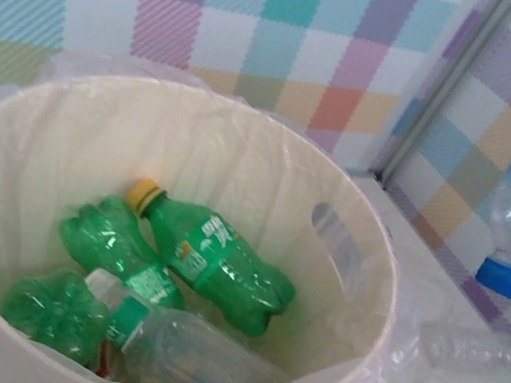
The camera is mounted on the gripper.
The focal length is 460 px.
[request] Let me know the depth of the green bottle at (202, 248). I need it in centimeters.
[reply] 36.3 cm.
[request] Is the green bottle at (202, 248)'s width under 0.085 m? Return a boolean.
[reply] true
